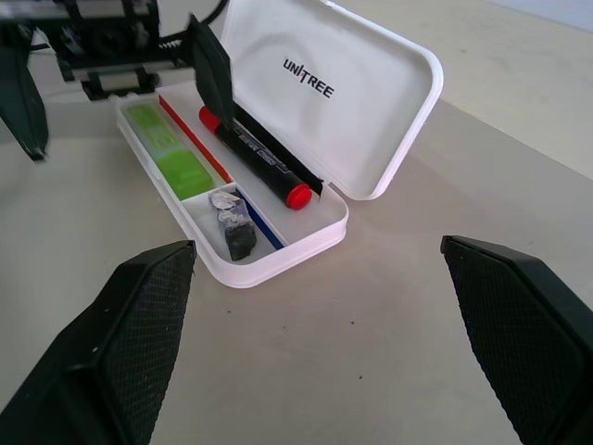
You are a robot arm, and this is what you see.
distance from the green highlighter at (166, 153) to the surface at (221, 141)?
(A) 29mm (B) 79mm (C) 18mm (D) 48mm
(D)
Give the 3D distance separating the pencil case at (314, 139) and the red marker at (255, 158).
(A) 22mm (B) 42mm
(B)
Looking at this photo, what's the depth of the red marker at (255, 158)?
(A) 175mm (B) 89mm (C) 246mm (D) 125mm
(C)
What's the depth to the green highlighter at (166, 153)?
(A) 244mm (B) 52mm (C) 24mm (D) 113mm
(A)
